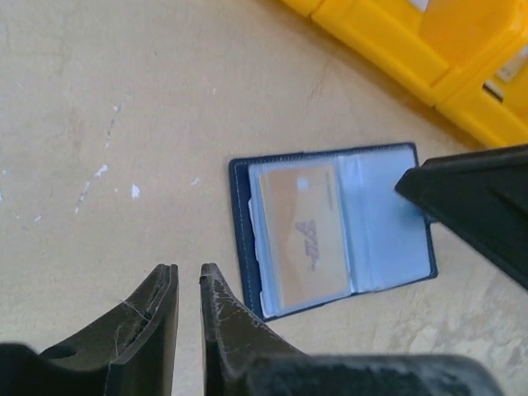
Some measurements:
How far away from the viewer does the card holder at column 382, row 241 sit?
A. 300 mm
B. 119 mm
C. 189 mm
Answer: A.
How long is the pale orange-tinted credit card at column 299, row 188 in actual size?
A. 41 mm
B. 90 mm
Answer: B.
